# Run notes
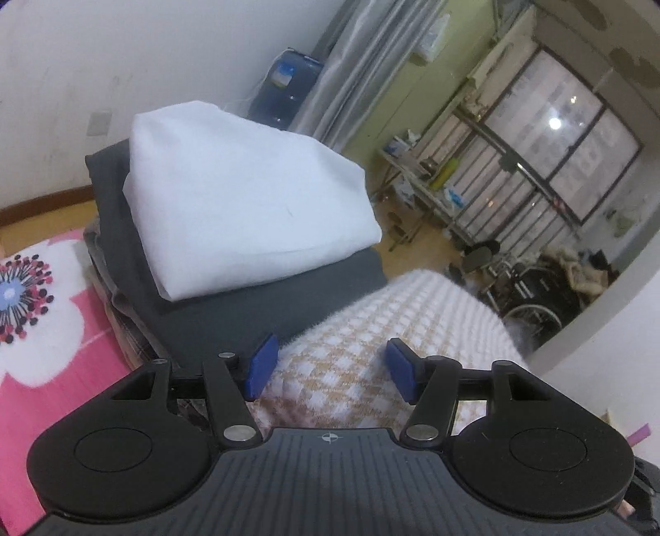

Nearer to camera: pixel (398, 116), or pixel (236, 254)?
pixel (236, 254)
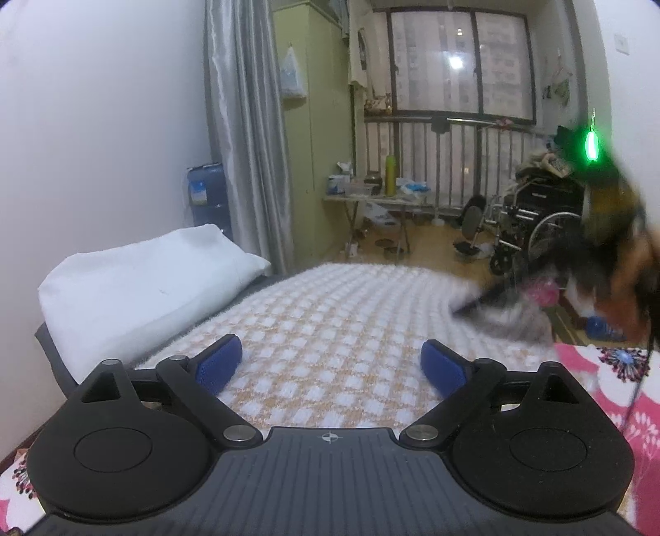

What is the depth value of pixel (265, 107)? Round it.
116 centimetres
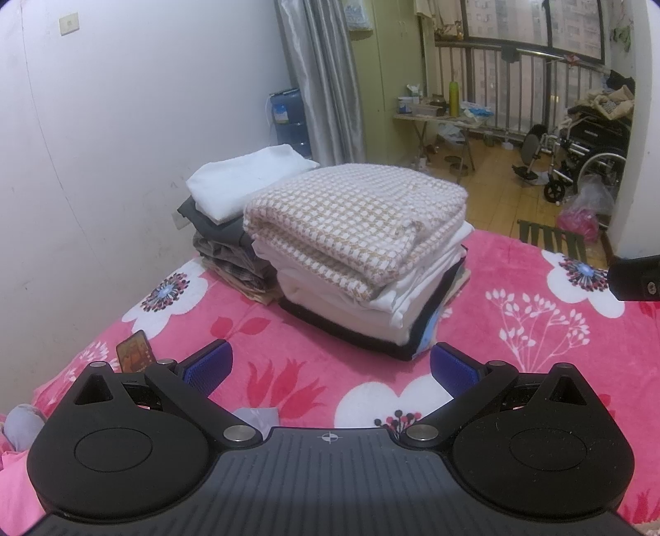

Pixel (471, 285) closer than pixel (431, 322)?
no
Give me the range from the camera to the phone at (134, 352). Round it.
48 centimetres
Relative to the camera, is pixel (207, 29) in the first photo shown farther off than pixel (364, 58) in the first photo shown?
no
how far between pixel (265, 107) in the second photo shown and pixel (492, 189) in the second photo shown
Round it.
215 centimetres
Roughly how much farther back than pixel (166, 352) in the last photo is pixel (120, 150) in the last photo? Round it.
44 centimetres
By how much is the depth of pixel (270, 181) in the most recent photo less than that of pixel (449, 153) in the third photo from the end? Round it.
198 centimetres
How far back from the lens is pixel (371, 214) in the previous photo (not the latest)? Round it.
247 centimetres
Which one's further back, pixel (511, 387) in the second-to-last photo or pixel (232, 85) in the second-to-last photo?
pixel (232, 85) in the second-to-last photo
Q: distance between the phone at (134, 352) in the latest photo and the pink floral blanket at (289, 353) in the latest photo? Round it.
30 centimetres
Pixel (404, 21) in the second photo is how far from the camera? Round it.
207 centimetres
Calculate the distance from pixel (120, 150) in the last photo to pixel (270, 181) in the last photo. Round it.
85 centimetres
